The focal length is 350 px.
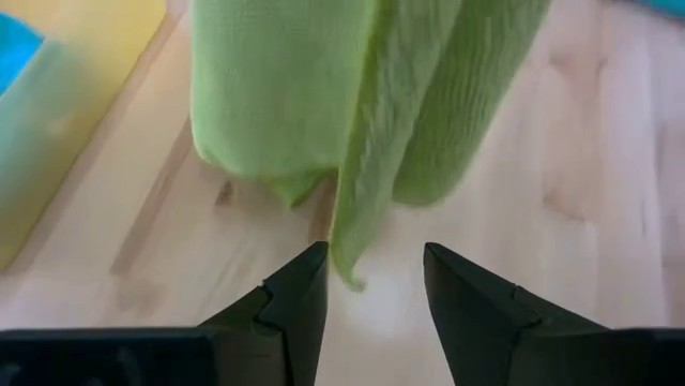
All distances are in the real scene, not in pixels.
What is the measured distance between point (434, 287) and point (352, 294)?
12.8 centimetres

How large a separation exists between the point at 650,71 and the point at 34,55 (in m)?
0.468

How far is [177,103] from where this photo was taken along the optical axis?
0.252 meters

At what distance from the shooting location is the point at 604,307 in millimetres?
226

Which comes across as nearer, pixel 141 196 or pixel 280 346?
pixel 280 346

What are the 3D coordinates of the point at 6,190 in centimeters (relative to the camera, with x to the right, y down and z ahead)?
(-18.5, -0.3, 18.7)

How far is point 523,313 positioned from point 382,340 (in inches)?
6.28

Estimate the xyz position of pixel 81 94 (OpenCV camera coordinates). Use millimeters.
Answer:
(-168, -65, 219)

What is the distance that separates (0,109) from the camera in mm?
170

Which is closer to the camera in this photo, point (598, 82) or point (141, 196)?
point (141, 196)

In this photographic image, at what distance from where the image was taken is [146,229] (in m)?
0.219

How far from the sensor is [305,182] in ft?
0.771

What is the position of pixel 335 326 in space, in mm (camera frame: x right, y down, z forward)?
(-6, 78, 208)

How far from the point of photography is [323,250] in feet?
0.323

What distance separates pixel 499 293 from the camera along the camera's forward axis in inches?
2.77

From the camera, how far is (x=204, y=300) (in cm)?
20.7

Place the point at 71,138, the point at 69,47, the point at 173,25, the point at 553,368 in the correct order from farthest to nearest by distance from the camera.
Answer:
1. the point at 173,25
2. the point at 71,138
3. the point at 69,47
4. the point at 553,368

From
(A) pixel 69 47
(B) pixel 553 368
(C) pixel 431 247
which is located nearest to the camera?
(B) pixel 553 368

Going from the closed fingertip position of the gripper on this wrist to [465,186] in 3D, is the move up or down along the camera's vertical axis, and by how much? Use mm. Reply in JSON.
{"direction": "up", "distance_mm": 26}

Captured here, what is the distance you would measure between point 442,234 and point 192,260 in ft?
0.534

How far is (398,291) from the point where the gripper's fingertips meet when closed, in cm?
11.9

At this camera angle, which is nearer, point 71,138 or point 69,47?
point 69,47

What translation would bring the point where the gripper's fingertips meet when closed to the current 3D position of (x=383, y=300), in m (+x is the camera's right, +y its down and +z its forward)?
(0.014, 0.046, 0.106)

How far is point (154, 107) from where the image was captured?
9.82 inches

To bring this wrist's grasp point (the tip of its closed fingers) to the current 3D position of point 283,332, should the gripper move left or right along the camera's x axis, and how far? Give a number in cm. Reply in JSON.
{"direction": "left", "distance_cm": 2.0}

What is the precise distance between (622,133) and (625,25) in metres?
0.124

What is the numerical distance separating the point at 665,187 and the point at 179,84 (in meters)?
0.377
